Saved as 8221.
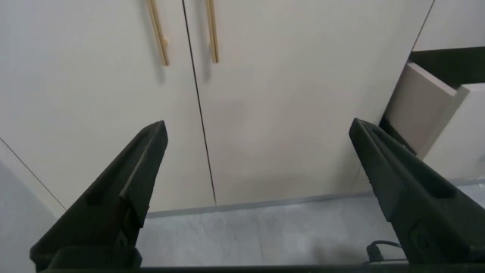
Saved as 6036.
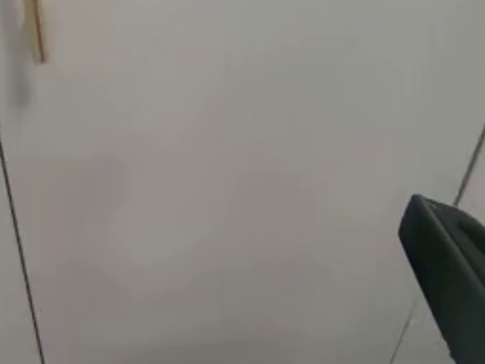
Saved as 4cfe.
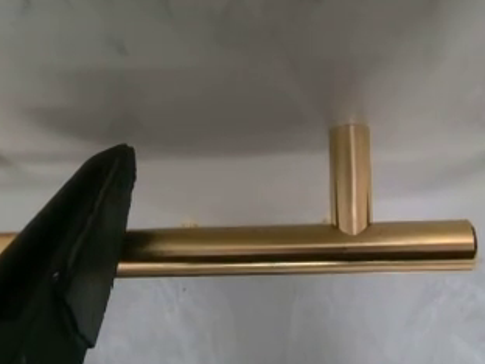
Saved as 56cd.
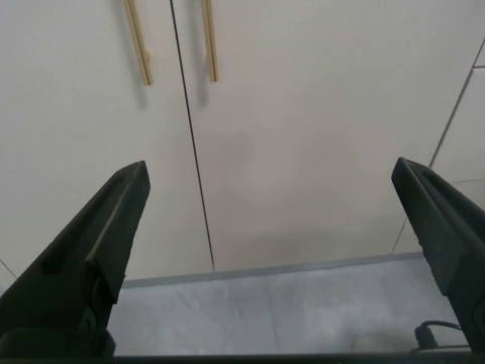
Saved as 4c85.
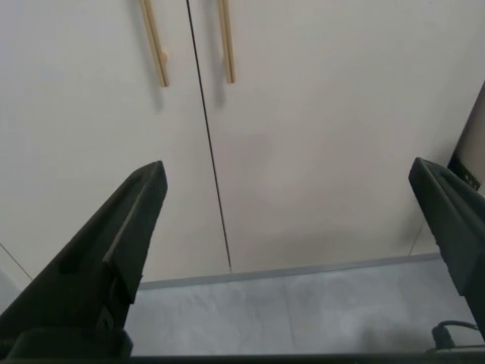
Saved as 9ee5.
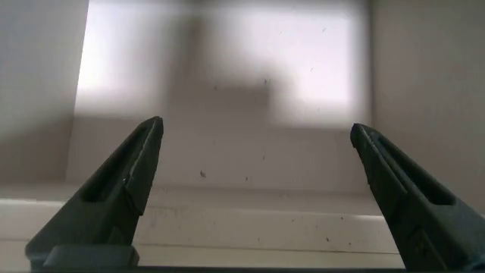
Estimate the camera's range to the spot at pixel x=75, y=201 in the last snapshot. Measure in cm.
8.6 centimetres
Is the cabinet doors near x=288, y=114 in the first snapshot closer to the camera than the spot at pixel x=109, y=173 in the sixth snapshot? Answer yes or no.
No
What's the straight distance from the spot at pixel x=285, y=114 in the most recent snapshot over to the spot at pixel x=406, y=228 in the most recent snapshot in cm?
27.6 centimetres
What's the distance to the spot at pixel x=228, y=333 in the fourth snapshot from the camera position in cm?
71.4 centimetres
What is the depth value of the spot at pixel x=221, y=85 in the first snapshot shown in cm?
43.1 centimetres
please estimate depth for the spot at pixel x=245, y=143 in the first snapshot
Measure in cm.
53.7 centimetres
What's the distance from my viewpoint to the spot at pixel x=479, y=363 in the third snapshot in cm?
48.7 centimetres
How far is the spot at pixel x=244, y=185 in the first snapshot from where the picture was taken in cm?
64.3 centimetres
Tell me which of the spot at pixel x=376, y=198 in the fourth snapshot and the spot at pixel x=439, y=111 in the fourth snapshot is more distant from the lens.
The spot at pixel x=376, y=198 in the fourth snapshot
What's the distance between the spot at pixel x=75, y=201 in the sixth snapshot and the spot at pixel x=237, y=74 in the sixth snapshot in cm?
29.6 centimetres
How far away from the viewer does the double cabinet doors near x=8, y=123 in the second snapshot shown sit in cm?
41.6 centimetres
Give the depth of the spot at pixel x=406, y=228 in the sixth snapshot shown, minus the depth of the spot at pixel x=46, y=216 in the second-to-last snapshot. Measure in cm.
-45.4 centimetres
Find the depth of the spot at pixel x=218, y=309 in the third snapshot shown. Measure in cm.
53.5 centimetres
